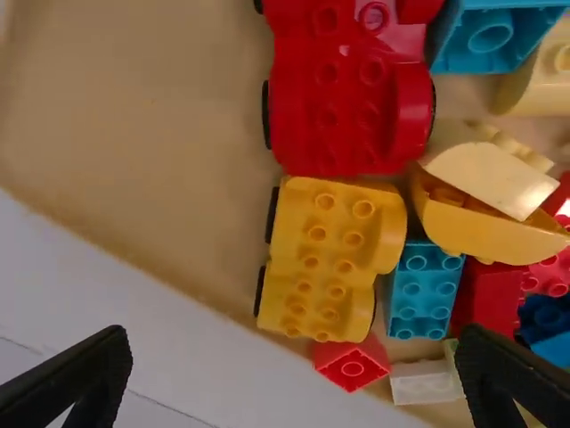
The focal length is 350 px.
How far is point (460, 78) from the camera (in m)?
0.143
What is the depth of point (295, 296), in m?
0.175
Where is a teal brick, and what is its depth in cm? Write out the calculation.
Location: (426, 293)
Edge pixels: (387, 282), (455, 300)
Apparent size = sqrt((455 - 387)^2 + (300 - 282)^2) = 70 px
Physical size ≈ 3.5 cm
Distance = focal length * physical size / apparent size = 350 * 3.5 / 70 = 17.5 cm
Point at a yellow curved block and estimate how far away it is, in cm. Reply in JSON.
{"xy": [490, 227], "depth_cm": 14.3}
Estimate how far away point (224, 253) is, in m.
0.198
